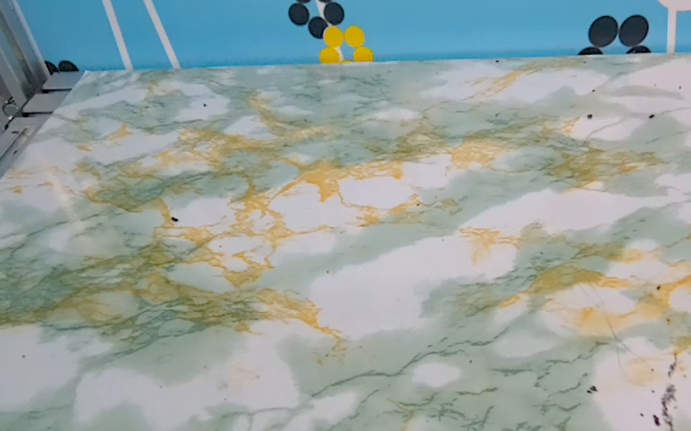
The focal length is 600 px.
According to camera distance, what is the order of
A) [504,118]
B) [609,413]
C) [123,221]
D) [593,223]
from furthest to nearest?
[504,118] > [123,221] > [593,223] > [609,413]

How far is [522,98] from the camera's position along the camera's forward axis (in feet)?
1.19

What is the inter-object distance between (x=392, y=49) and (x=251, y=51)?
0.331 feet

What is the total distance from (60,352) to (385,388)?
13.5cm

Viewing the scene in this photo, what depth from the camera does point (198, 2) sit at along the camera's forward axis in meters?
0.45

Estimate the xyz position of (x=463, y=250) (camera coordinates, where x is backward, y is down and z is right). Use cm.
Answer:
(-27.0, 1.6, 5.5)

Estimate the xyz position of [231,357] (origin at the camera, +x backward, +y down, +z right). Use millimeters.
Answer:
(-239, 54, -44)

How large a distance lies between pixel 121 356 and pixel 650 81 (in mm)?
329

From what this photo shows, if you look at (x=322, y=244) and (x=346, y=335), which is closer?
(x=346, y=335)

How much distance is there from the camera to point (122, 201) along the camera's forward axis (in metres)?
0.33

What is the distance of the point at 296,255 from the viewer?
280 mm

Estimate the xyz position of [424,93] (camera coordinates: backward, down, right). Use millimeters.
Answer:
(-379, -68, 52)

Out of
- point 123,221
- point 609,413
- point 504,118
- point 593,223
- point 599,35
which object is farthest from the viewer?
point 599,35

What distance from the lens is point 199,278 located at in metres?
0.28

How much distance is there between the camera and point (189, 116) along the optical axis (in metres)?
0.38

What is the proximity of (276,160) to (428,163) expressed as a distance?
0.08 metres

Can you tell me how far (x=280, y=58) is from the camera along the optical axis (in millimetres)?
458

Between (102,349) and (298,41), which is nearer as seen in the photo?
(102,349)

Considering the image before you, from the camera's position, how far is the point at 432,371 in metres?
0.22

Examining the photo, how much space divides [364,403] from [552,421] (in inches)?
2.69

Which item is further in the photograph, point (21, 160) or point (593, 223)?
point (21, 160)

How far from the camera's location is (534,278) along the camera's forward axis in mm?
251

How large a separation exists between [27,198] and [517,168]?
257 millimetres
